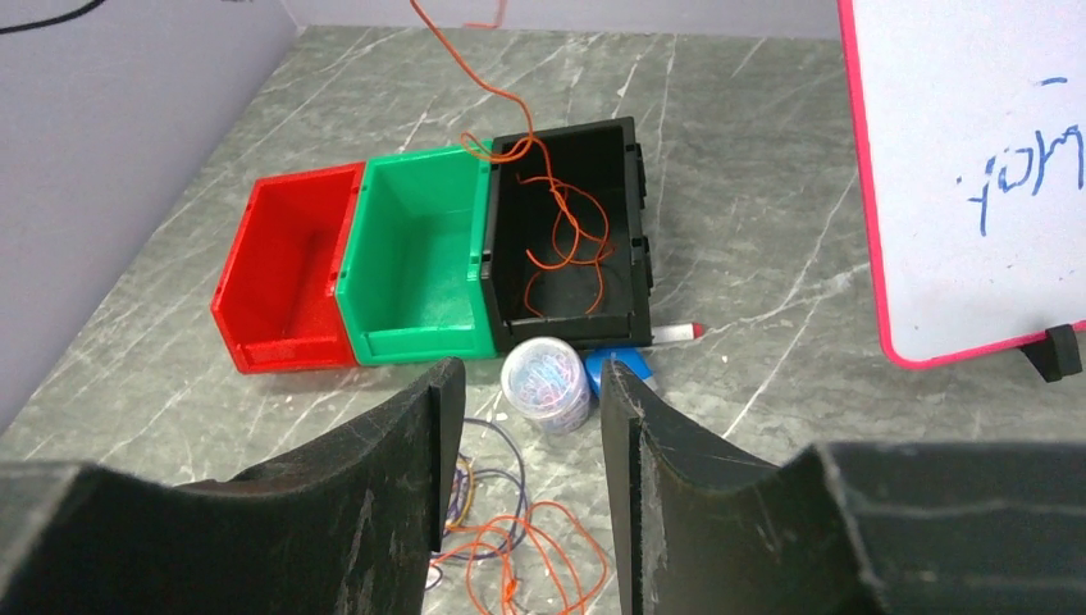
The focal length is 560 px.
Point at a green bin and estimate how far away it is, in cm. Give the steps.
Pixel: (409, 291)
Edges: (410, 153), (417, 360)
Apparent span = sqrt((417 - 410)**2 + (360 - 153)**2) = 207 px
True span ~ 18.4 cm
Distance = focal length * true span / apparent span = 560 * 18.4 / 207 = 49.8 cm
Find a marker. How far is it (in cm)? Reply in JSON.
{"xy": [669, 333], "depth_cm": 43.0}
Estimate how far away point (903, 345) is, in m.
0.355
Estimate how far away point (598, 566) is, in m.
0.374
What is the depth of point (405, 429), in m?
0.094
